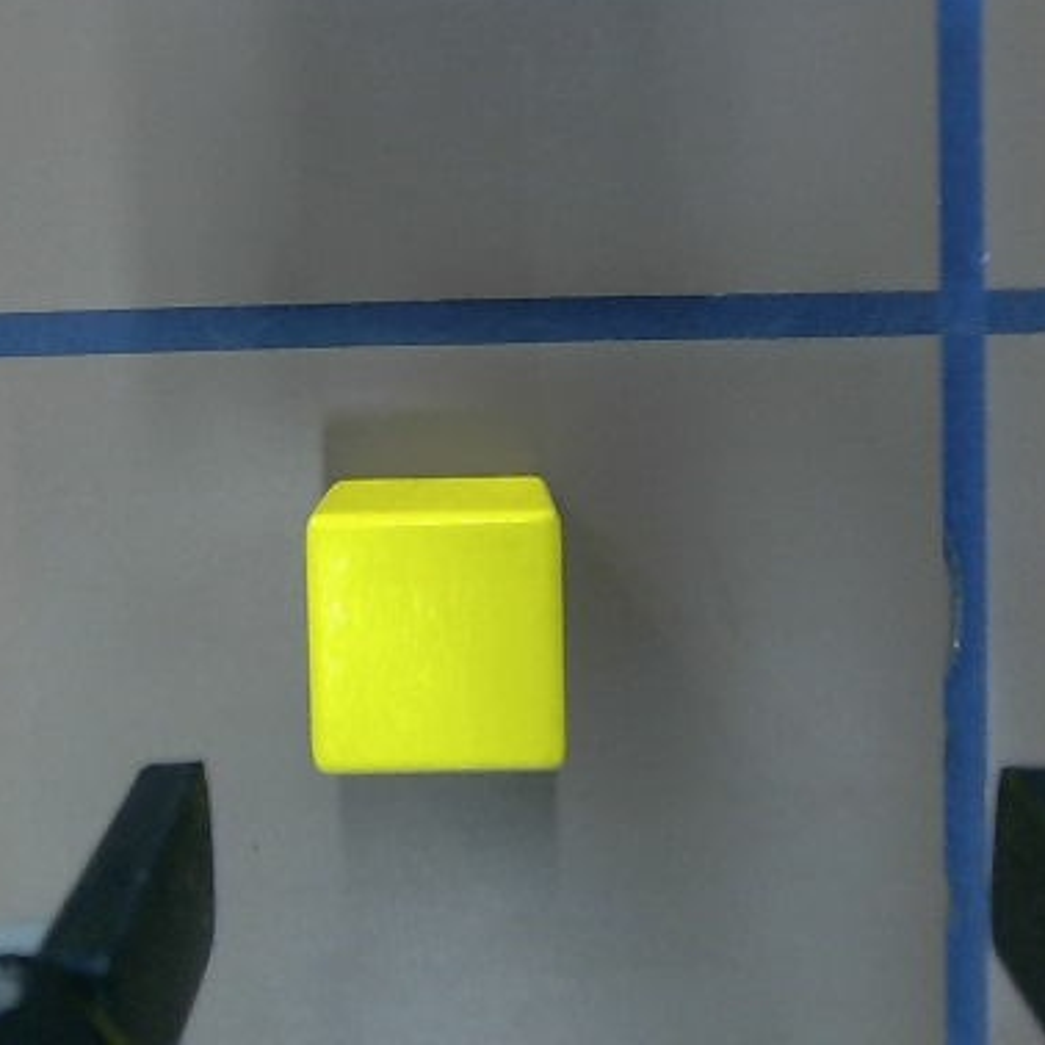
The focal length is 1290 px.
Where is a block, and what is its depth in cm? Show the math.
Location: (435, 573)
Endpoints: (311, 627), (562, 622)
Span in pixels = √((562 − 311)² + (627 − 622)²) = 251 px
Physical span ≈ 4.9 cm
Depth = focal length × physical span ÷ span in pixels = 1290 × 4.9 ÷ 251 = 25.2 cm
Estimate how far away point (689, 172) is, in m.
0.294
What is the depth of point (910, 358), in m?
0.298
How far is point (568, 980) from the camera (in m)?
0.313
